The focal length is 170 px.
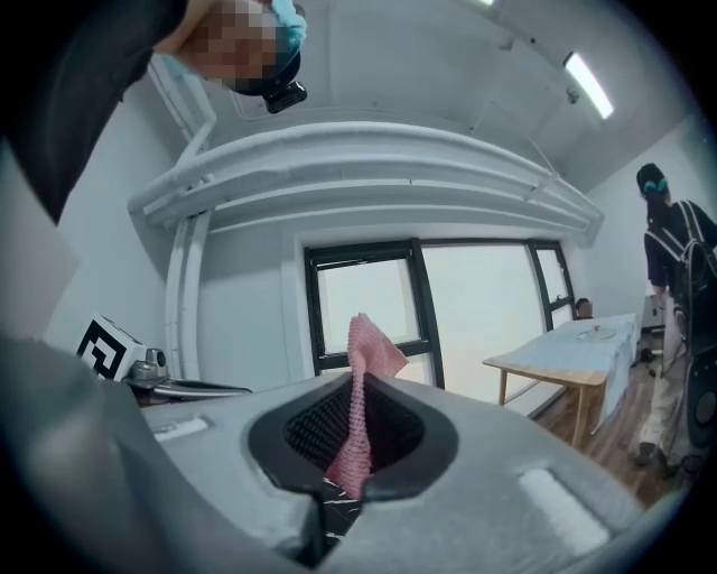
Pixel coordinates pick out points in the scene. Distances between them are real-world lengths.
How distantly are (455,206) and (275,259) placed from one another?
1474mm

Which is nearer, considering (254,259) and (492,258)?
(254,259)

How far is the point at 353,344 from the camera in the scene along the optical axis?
4.25 inches

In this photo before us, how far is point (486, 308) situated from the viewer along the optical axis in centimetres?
142.0

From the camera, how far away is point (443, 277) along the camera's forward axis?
145.9cm

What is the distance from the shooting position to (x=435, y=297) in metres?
1.405

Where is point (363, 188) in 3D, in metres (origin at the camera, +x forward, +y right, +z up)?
(1.084, 0.030, 0.691)

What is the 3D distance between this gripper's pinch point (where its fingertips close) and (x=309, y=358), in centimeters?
108.1

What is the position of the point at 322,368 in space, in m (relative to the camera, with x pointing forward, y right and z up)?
(1.168, -0.276, -0.598)

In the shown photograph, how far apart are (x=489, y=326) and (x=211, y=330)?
2.281 metres

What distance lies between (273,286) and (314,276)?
1.227 feet

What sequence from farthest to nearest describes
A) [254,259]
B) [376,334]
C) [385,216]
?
[385,216]
[254,259]
[376,334]

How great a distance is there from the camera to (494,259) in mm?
1571

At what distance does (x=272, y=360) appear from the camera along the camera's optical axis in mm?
889

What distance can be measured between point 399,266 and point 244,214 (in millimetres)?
1314

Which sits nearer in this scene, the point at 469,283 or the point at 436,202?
the point at 436,202

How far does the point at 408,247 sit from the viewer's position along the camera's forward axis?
1.421 meters

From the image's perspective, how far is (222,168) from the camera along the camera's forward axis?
26.02 inches

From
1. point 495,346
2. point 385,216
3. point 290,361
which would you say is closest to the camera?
point 290,361

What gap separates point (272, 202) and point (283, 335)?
2.946 ft

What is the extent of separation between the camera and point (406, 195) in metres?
1.185

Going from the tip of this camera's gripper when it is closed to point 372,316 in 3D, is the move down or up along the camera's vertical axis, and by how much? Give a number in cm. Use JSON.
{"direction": "down", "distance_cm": 18.3}

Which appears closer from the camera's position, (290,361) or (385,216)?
(290,361)

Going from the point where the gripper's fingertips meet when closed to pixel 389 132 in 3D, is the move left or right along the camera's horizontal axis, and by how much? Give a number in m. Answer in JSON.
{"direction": "right", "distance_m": 0.158}

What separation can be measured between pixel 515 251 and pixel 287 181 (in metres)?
2.499

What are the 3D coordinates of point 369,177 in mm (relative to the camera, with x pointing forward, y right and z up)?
(912, 59, 662)

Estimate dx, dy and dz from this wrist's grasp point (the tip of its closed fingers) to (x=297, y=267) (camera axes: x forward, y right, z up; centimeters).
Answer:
(95.4, -39.7, 18.5)
